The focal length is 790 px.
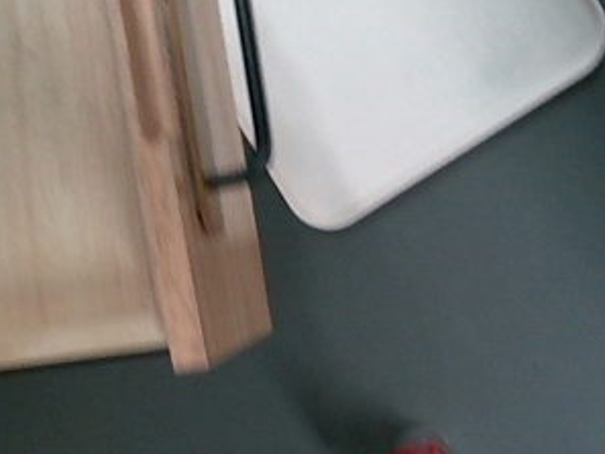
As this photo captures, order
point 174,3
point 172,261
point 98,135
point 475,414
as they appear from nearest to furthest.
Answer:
point 172,261, point 174,3, point 98,135, point 475,414

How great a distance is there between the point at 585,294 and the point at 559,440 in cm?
11.6

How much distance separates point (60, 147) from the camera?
0.40 metres

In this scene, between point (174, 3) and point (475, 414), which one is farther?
point (475, 414)

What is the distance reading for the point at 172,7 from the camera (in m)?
0.34

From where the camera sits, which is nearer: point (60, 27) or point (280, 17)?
point (60, 27)

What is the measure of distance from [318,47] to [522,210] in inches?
7.81

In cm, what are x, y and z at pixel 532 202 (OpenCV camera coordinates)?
(17.4, -1.8, 59.0)

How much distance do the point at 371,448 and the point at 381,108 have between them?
10.50 inches

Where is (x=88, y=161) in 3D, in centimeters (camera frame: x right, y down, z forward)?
(-10.4, -3.1, 39.5)

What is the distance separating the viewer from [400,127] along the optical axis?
60.5 centimetres

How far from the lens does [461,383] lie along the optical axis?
0.60 meters

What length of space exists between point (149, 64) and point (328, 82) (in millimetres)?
312

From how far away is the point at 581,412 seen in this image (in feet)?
1.92

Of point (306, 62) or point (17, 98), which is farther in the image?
point (306, 62)

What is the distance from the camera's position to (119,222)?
391 mm

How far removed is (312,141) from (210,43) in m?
0.26

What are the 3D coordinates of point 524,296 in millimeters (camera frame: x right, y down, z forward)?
(170, 53, 591)

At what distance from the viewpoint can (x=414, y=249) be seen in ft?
1.99

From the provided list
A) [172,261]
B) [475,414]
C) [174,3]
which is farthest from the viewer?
[475,414]

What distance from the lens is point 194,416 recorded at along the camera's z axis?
63.8 centimetres

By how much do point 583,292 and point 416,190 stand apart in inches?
5.86

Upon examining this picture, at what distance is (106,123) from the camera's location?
39.3cm
